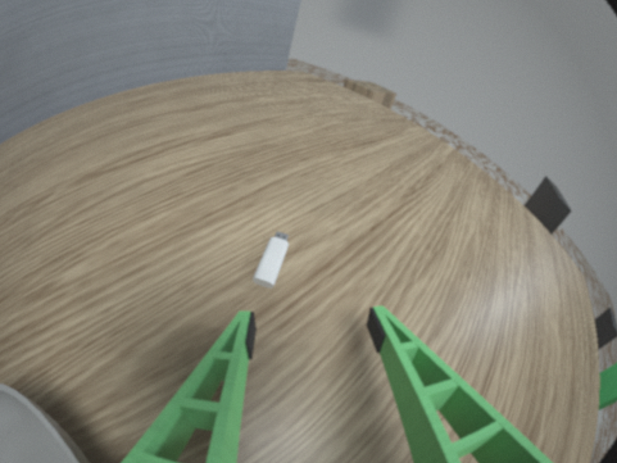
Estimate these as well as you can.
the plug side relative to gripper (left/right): Left.
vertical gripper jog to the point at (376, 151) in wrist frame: 7 centimeters up.
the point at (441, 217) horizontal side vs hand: Right.
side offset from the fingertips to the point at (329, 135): 4 centimeters to the right.
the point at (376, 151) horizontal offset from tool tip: 10 centimeters to the right.
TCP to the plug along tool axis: 3 centimeters.
